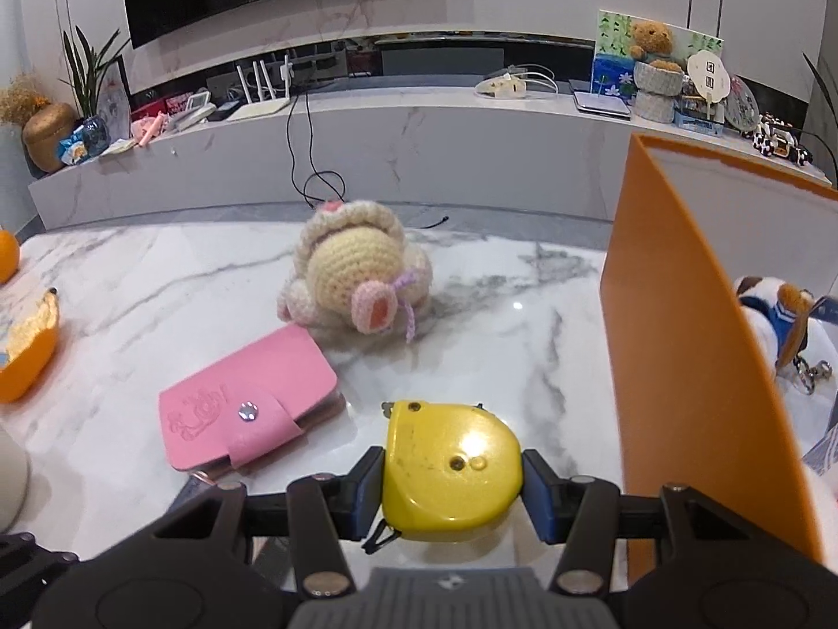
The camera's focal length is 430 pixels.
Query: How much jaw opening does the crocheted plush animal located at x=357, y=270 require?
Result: ~0.082m
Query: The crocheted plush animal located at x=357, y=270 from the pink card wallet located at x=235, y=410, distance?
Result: ~0.097m
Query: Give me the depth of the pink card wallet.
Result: ~0.202m
